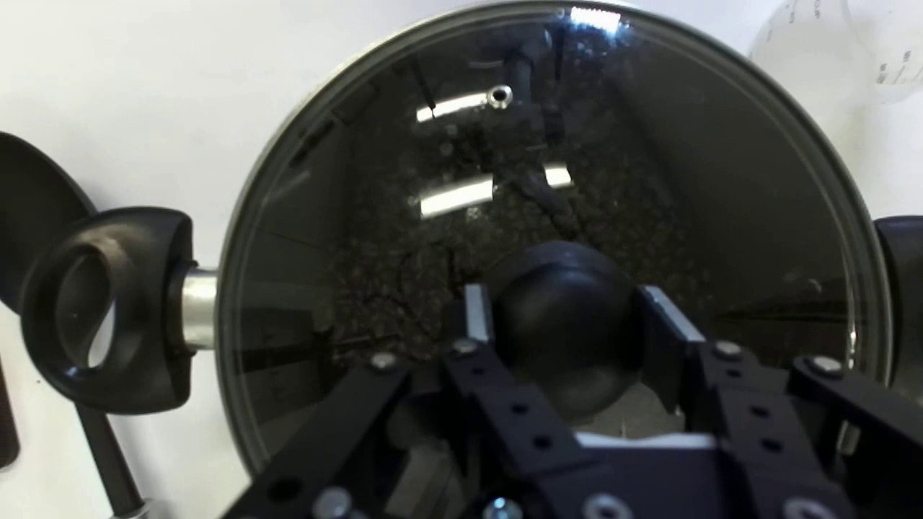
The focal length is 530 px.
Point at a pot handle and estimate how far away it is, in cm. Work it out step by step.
Location: (135, 236)
Endpoints: (103, 411), (111, 210)
Size in the image = sqrt((111 - 103)**2 + (411 - 210)**2) = 201 px
True size ~ 7.3 cm
Depth = focal length * true size / size in the image = 530 * 7.3 / 201 = 19.2 cm
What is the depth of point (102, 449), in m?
0.286
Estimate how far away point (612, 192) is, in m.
0.213
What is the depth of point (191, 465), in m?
0.309
